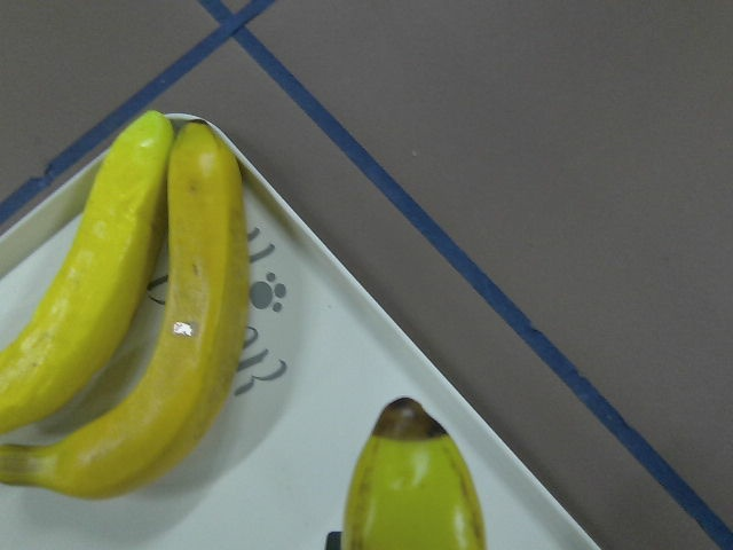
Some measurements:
A string stretched from the spot at pixel <266, 40> to the spot at pixel <84, 134> would measure 0.116 meters.
A string stretched from the spot at pixel <127, 366> to the spot at pixel <315, 372> would measure 0.097 meters.
A string stretched from the spot at pixel <707, 379> to the spot at pixel <606, 500> would measure 0.081 meters.
The range from the camera to the spot at pixel <707, 379> is 0.271 meters.
Seen from the camera, the spot at pixel <606, 500> lies at a depth of 0.261 meters.
Relative to the camera, the spot at pixel <84, 134> sits at a depth of 0.298 meters.
The scene depth at the spot at pixel <315, 372> is 0.272 meters.
